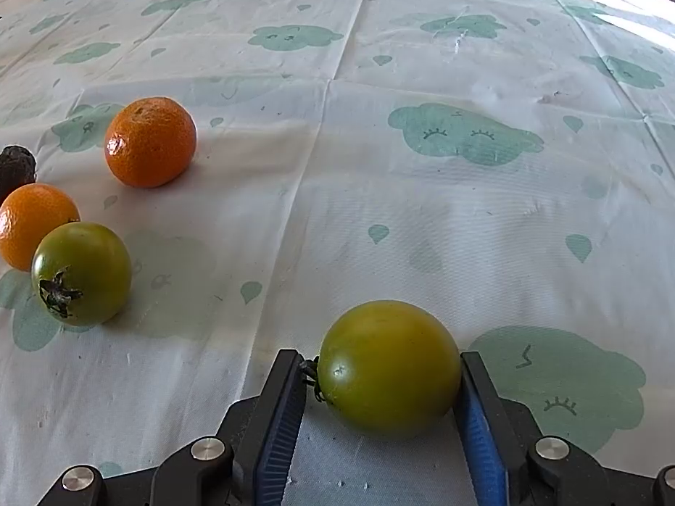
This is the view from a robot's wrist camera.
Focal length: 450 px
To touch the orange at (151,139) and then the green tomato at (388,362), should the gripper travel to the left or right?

right

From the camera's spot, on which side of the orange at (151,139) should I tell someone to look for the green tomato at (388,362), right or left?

right

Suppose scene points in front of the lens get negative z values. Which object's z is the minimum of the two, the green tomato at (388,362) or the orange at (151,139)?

the orange

